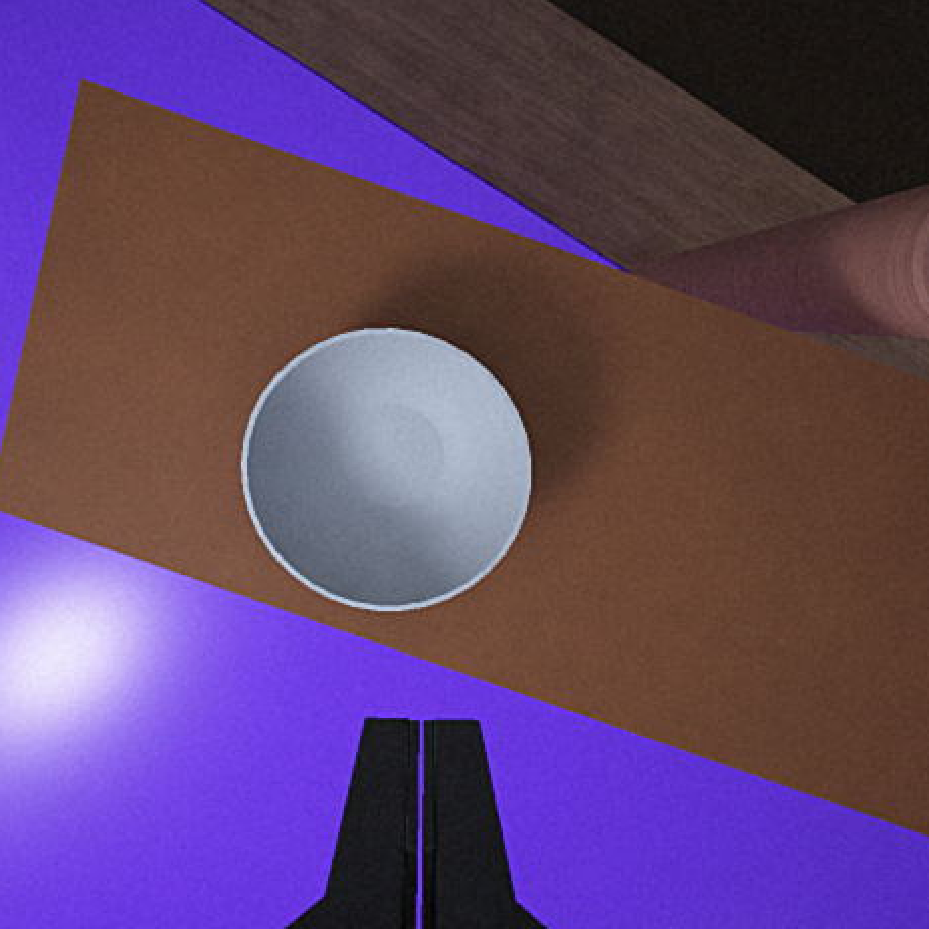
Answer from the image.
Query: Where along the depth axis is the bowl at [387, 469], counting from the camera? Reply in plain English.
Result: The depth is 402 mm.
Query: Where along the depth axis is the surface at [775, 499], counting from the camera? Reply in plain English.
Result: The depth is 396 mm.
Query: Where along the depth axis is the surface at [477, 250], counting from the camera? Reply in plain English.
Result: The depth is 378 mm.
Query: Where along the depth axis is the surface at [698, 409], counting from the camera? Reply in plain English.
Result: The depth is 388 mm.
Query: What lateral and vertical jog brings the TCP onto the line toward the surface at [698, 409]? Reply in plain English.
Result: 160 mm to the right and 20 mm up, then it's aligned.
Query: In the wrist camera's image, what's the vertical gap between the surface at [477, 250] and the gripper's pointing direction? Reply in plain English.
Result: 110 mm up relative to the gripper axis.
